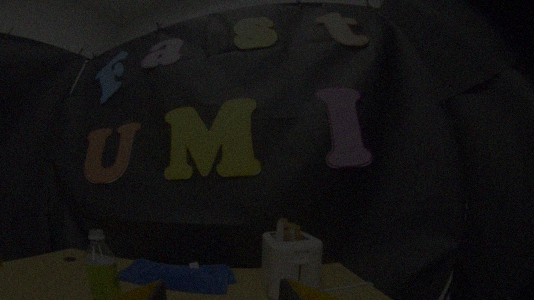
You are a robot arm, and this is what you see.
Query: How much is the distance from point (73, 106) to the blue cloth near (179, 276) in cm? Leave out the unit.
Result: 138.7
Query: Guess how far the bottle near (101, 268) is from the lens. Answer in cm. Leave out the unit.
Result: 22.7
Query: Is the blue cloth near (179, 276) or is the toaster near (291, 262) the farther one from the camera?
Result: blue cloth
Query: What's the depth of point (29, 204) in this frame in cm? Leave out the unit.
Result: 66.6
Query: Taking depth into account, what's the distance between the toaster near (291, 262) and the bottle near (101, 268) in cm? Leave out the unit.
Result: 36.9
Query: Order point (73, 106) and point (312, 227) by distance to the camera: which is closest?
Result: point (312, 227)
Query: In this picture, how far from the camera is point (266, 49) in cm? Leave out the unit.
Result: 93.2
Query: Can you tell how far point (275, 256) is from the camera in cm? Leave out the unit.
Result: 44.6
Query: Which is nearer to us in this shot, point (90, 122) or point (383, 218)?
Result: point (383, 218)
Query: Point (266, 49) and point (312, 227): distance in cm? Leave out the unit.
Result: 83.6
